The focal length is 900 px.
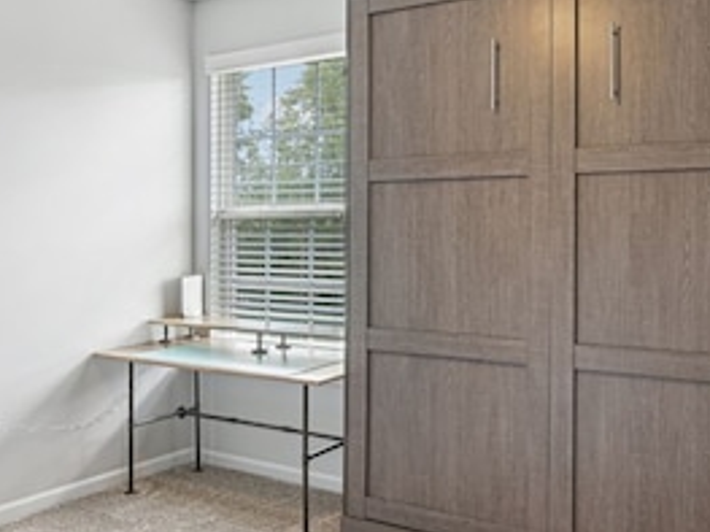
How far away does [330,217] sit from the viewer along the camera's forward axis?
175 inches

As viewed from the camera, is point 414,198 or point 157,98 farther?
point 157,98

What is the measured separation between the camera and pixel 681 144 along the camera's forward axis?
2.91 metres

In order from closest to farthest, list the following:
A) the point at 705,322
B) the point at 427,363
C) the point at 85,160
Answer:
the point at 705,322 → the point at 427,363 → the point at 85,160

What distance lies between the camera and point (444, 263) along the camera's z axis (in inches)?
134

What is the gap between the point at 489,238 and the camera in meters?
3.30

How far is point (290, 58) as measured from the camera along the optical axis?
4458 millimetres

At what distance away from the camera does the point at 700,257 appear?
9.53 ft

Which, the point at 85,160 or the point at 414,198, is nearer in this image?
the point at 414,198

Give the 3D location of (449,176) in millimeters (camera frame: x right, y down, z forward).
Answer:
(349, -337, 3366)

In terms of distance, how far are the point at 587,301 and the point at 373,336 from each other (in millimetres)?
886

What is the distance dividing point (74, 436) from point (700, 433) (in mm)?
2722

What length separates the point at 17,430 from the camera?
3917mm

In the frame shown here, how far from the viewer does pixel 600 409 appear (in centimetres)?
310

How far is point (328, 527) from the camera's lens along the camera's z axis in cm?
387

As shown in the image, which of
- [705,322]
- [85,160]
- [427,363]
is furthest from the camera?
[85,160]

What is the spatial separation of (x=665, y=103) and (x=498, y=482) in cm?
144

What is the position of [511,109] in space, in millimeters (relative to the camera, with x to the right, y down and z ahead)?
(560, -568, 3240)

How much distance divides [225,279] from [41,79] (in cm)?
145

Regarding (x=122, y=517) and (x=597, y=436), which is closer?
(x=597, y=436)

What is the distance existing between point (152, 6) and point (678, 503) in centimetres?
335

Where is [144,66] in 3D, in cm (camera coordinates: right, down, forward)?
(-108, -103, 451)

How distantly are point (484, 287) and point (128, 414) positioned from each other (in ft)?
6.80
